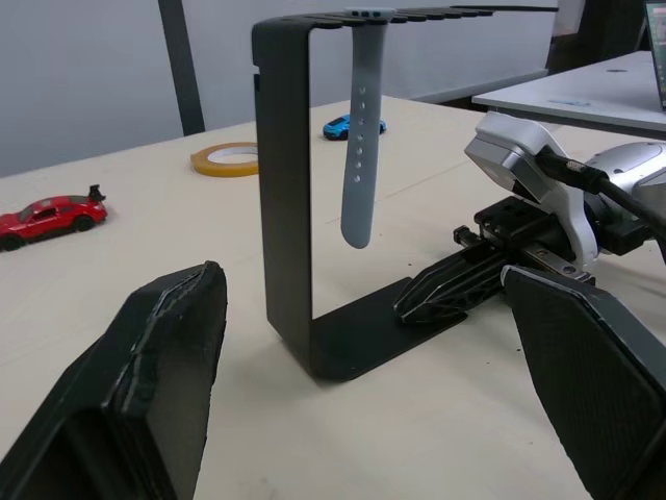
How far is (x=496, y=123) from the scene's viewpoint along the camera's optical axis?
0.695ft

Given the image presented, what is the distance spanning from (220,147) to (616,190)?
0.503 m

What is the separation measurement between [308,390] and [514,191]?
0.527 feet

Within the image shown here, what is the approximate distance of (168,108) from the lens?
30.35 inches

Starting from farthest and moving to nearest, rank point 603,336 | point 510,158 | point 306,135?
point 510,158, point 306,135, point 603,336

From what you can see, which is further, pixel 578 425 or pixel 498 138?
pixel 498 138

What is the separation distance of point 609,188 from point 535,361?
145 mm

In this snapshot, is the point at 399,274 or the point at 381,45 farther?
the point at 399,274

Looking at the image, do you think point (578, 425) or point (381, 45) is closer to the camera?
point (578, 425)

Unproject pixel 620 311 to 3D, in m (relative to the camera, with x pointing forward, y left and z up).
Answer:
(0.066, -0.051, -0.010)

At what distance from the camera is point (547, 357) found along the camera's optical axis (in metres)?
0.081

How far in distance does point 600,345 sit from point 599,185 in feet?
0.509

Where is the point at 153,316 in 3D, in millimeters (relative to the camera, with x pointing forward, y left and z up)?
(65, 27, -11)

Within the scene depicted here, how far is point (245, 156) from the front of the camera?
565 mm

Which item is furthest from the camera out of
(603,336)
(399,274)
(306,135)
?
(399,274)

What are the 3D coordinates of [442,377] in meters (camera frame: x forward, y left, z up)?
(0.212, -0.063, -0.067)

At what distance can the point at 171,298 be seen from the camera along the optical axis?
0.071 metres

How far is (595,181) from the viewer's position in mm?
183

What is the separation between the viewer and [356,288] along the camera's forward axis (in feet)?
0.936

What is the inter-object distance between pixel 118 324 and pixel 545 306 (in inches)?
3.13

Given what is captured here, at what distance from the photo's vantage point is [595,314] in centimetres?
6.7

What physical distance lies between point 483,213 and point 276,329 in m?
0.148

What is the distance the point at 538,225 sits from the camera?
0.225 metres
